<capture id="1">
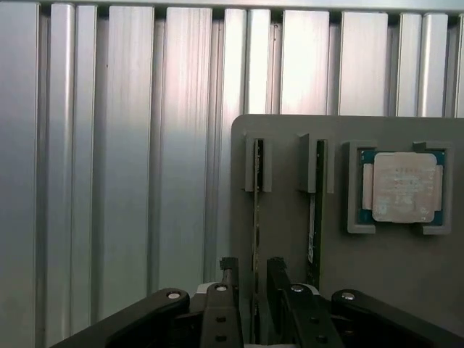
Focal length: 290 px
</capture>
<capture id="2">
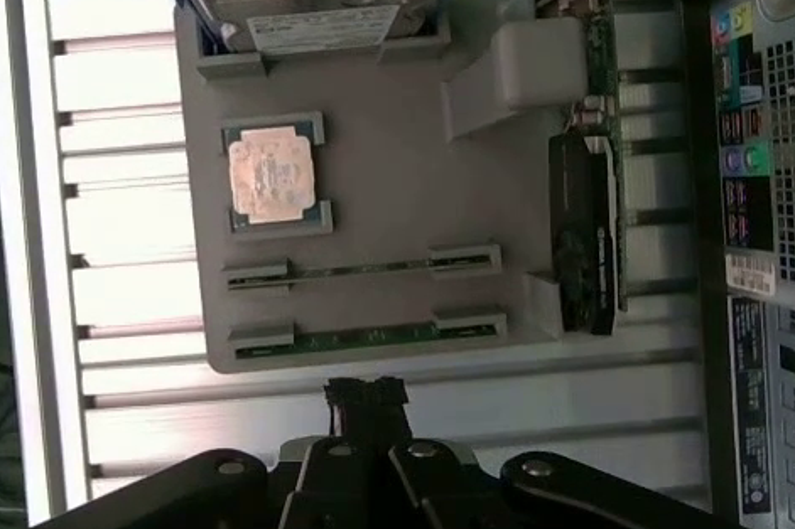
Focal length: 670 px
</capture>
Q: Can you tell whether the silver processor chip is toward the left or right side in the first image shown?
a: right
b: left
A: a
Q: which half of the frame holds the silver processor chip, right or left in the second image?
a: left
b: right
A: a
